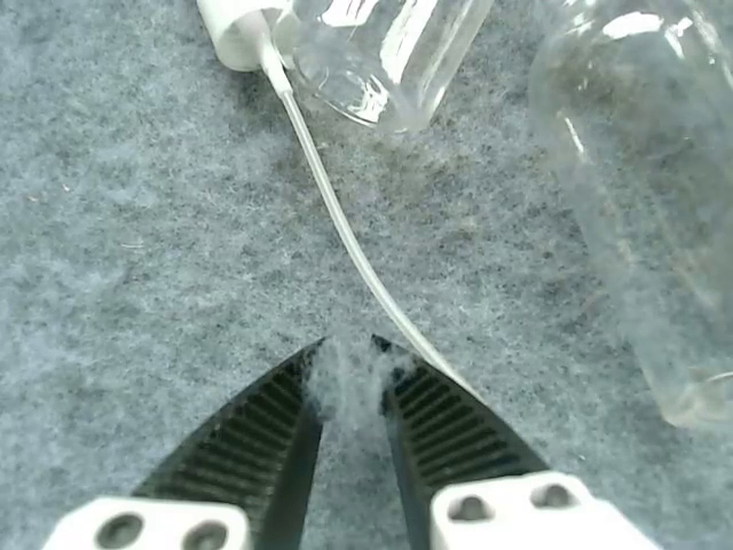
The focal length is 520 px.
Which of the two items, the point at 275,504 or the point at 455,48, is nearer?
the point at 275,504

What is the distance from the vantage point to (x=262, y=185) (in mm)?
143

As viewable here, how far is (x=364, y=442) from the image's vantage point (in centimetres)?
13.4

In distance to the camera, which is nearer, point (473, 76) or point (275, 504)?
point (275, 504)

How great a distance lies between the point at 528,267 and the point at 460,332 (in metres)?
0.03

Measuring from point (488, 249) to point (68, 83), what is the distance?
12.8 centimetres

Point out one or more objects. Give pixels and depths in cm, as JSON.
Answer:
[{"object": "bottle", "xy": [389, 47], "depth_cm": 14.5}]

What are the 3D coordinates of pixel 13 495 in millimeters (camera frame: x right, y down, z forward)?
(-95, 60, 138)

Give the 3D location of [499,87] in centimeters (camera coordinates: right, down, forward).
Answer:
(3.7, -5.1, 14.2)

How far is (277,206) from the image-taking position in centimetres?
14.2

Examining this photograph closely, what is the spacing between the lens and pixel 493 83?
14.2cm

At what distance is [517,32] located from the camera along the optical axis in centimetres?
14.3

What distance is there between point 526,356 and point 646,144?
0.07 metres

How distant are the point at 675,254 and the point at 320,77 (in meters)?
0.11

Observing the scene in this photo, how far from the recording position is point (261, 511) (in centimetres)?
8.1

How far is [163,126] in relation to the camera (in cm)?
14.6

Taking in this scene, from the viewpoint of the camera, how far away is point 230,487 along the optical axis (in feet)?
0.28
